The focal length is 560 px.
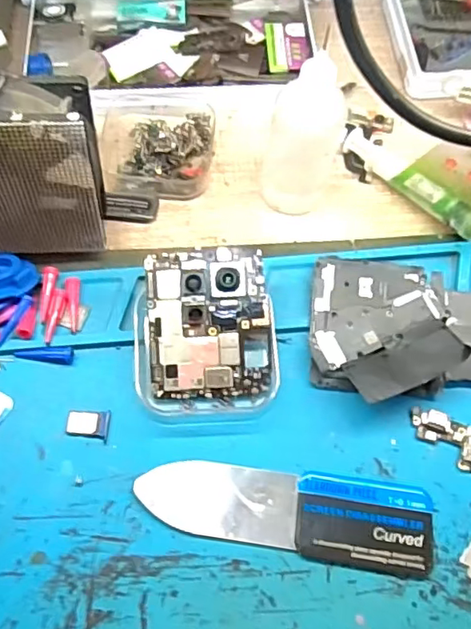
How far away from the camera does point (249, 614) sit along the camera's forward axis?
21.2cm

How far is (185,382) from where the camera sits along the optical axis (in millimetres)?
248

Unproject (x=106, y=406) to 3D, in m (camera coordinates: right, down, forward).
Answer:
(-0.058, 0.042, 0.247)

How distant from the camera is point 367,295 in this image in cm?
27.6

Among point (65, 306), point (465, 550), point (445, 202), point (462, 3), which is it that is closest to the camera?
point (465, 550)

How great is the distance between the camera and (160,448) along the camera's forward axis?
241mm

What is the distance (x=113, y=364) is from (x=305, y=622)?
0.443 feet

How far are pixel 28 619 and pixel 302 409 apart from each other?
0.464 feet

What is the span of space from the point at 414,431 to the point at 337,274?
8.1 cm

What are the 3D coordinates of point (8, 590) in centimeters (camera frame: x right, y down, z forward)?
(-8.9, 10.9, 20.8)

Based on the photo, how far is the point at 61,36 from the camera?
36.1 centimetres

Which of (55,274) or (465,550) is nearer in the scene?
(465,550)

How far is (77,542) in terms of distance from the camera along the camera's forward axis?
0.22 meters

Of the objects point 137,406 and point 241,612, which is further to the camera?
point 137,406

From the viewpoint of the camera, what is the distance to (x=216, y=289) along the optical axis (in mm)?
253

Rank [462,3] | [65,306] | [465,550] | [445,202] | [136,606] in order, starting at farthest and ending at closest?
[462,3] > [445,202] > [65,306] > [465,550] > [136,606]

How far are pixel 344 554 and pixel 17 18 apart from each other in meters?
0.37

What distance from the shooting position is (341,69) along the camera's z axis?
0.36 meters

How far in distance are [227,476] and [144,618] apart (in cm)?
6.4

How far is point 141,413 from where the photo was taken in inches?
9.67

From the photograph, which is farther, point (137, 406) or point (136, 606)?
point (137, 406)

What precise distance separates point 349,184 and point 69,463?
21.3 cm

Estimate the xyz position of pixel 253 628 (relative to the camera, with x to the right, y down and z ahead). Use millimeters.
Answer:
(7, 120, 209)
